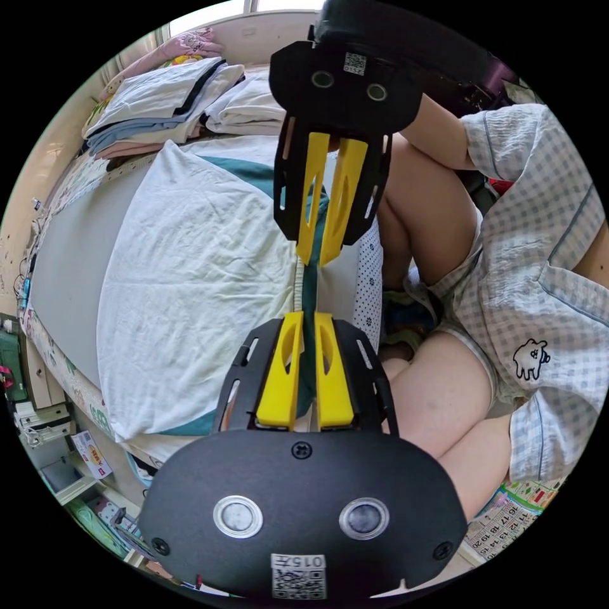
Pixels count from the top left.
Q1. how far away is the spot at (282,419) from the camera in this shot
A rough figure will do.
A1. 0.06 meters

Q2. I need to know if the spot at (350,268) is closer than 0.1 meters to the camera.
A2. No

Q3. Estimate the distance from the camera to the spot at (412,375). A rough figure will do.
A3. 0.25 meters

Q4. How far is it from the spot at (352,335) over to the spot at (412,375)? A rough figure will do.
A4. 0.22 meters

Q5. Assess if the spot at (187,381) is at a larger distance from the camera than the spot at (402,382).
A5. No

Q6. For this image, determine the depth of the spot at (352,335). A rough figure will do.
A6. 0.10 meters

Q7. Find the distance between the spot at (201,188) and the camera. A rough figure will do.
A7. 0.21 meters

